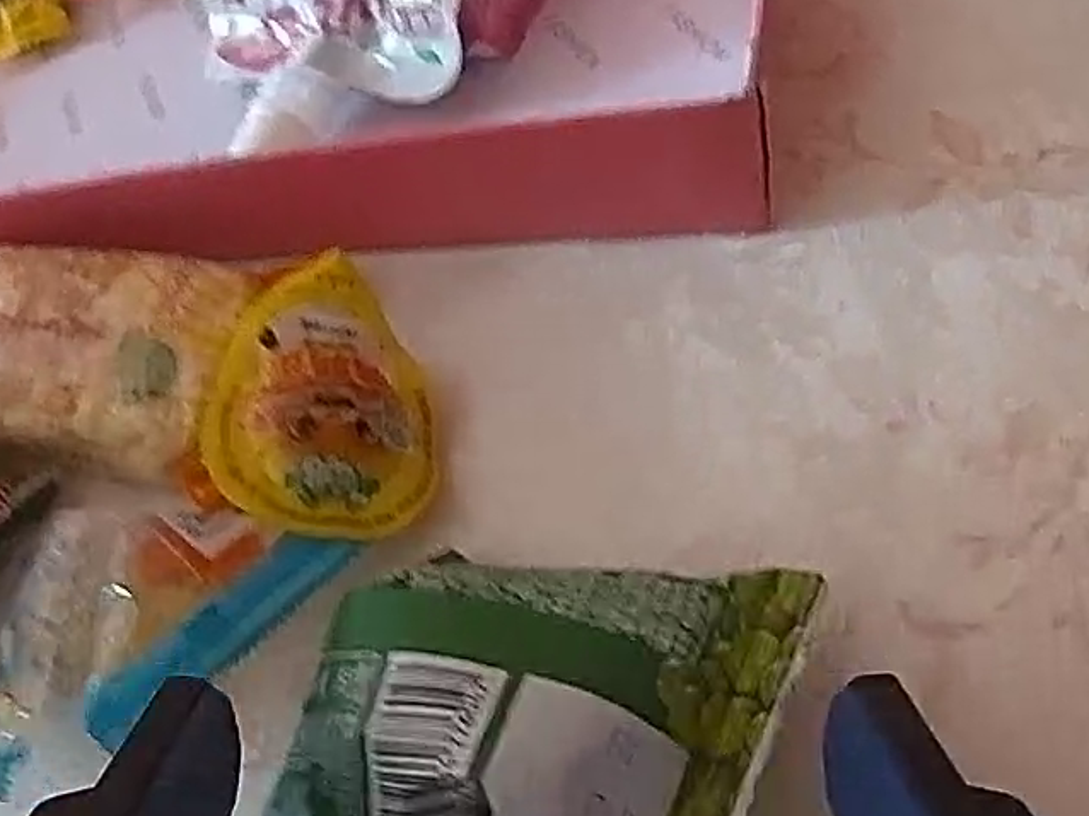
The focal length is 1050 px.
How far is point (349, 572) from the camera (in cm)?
15.9
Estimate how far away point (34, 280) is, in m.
0.171
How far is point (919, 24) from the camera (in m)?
0.201
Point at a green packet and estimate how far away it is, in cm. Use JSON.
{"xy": [567, 738], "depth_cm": 11.0}
